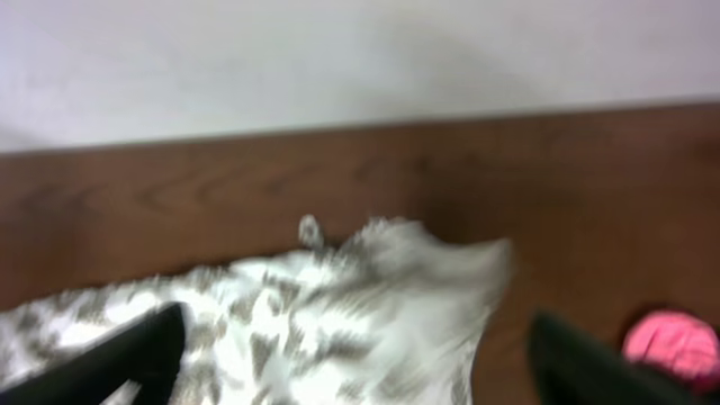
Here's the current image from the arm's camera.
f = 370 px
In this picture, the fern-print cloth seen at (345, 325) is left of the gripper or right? Left.
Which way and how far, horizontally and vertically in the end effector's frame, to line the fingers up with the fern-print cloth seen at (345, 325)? Left: 15 millimeters / down: 251 millimeters.
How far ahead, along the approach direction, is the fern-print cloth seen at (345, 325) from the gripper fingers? ~269 millimeters.
